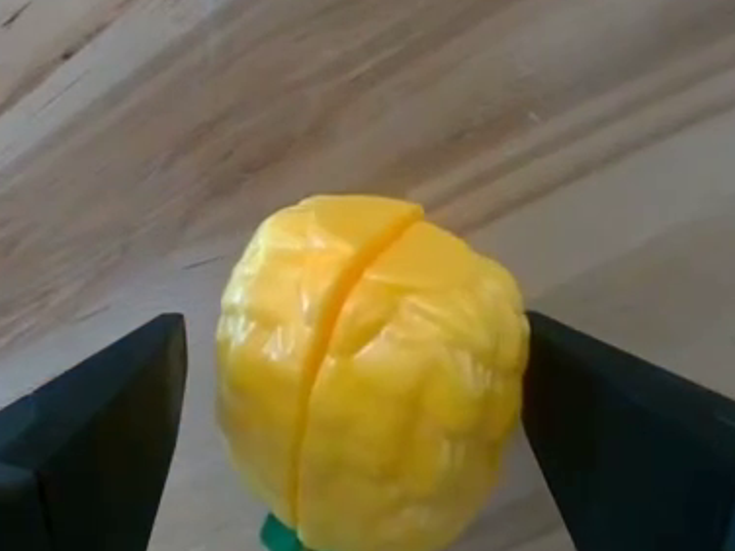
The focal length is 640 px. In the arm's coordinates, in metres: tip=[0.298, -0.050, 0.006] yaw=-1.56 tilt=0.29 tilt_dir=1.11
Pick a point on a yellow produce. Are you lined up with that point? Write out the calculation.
Yellow produce: pixel (372, 374)
Where the gripper would land: (353, 339)
Offset right in the image ≈ 0.007 m
Offset up in the image ≈ 0.008 m (measured in the arm's xy plane; from this camera angle, the point appears below the landing spot)
Image right, in the arm's axes = (cos(yaw), sin(yaw)) = (cos(-1.56), sin(-1.56)) = (0.011, -1.000)
Image up, in the arm's axes = (-sin(yaw), cos(yaw)) = (1.000, 0.011)
Move = offset right × image right + offset up × image up = 0.007 × (0.011, -1.000) + 0.008 × (1.000, 0.011) = (0.008, -0.007) m
Goal = tip + move = (0.298, -0.050) + (0.008, -0.007) = (0.306, -0.057) m
Length of the move = √(0.008² + (-0.007)²) = 0.011 m
Lined up (within 0.02 m)? 0.011 < 0.02, so yes
